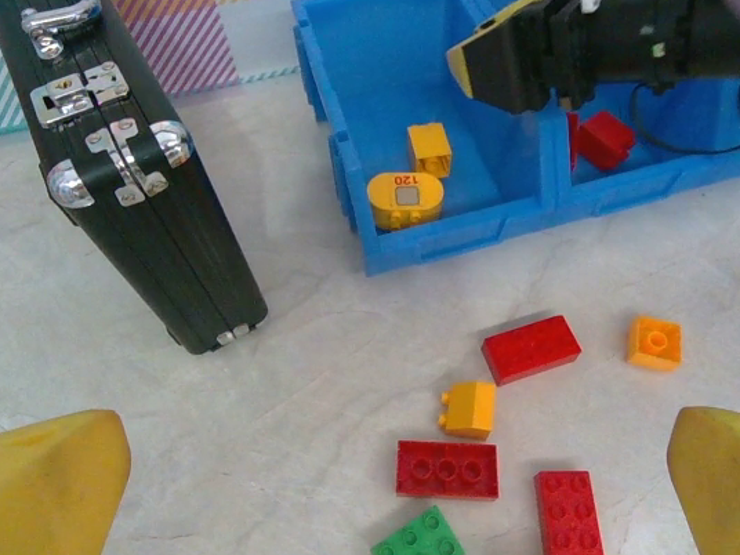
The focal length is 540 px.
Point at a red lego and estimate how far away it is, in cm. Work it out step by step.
Position in the image: (460, 471)
Opposite edges: (396, 468), (497, 472)
Size in the image = sqrt((497 - 396)^2 + (472 - 468)^2) = 101 px
True size ≈ 6.4 cm
Depth = focal length * true size / size in the image = 540 * 6.4 / 101 = 34.2 cm
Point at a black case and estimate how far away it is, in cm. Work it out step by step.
Position in the image: (122, 170)
Opposite edges: (36, 148), (162, 92)
Size in the image = sqrt((162 - 36)^2 + (148 - 92)^2) = 138 px
True size ≈ 6.1 cm
Depth = focal length * true size / size in the image = 540 * 6.1 / 138 = 23.9 cm
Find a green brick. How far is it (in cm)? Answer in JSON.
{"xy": [425, 540], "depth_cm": 32.3}
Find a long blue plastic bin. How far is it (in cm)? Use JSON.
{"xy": [374, 43], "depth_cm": 51.2}
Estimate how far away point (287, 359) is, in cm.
40.7
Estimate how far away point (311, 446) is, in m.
0.37
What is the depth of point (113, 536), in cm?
34.2
